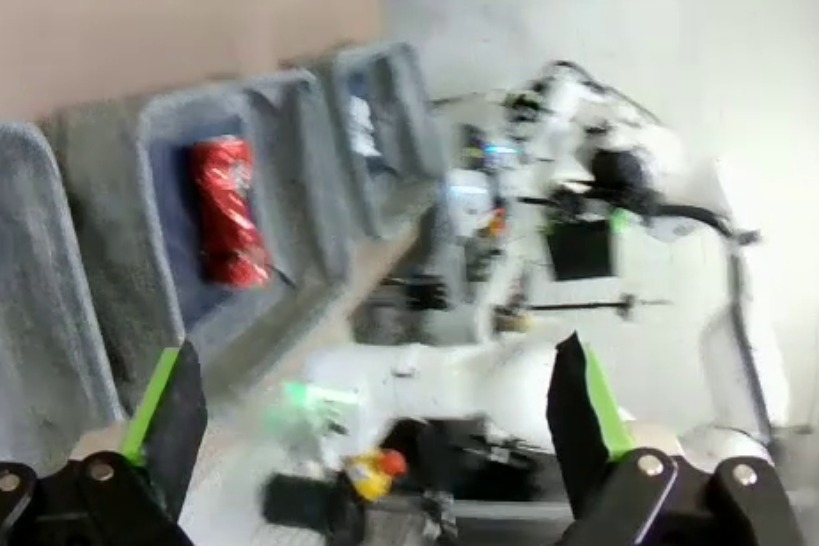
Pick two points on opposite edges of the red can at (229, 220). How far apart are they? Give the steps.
True span ≈ 12.4 cm
Opposite edges: (217, 139), (240, 288)
Apparent span = sqrt((240 - 217)^2 + (288 - 139)^2) = 151 px
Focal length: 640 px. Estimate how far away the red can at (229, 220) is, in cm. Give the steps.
Distance from the camera = focal length * true span / apparent span = 640 * 12.4 / 151 = 52.6 cm
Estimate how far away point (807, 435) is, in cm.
315.2
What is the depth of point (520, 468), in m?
3.575
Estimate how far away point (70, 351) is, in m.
0.311
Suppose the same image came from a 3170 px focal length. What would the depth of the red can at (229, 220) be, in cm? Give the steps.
Distance from the camera = focal length * true span / apparent span = 3170 * 12.4 / 151 = 260.3 cm
